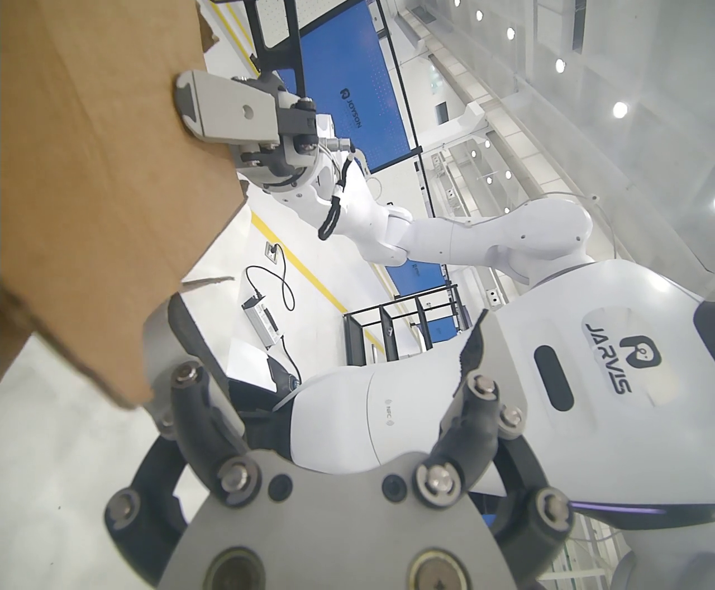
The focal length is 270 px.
The point at (425, 39) vs the point at (577, 38): is the first one nearer the camera?
Answer: No.
The point at (597, 127) vs the point at (249, 325): is the first one nearer the camera?
Answer: No.
The point at (503, 143) vs the point at (556, 113): is the first one nearer the camera?
Answer: No.
What depth does the camera see the point at (474, 162) at? Tell me briefly.
Answer: The depth is 5.13 m.
